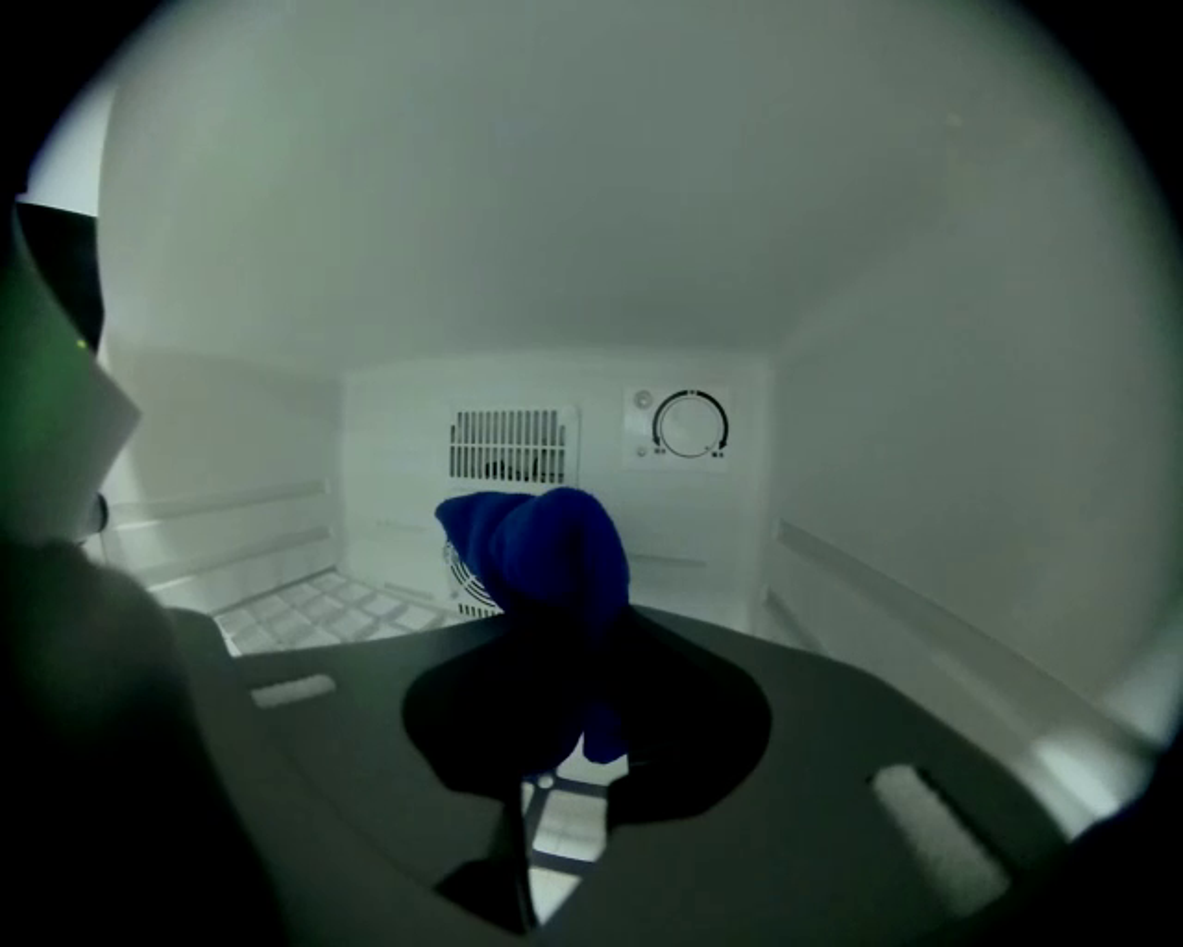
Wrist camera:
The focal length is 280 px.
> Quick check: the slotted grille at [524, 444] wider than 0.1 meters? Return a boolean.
False
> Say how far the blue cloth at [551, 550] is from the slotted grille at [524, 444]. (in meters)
0.104 meters
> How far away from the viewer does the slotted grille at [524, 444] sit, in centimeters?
17.8 centimeters
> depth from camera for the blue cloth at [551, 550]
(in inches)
3.5 inches
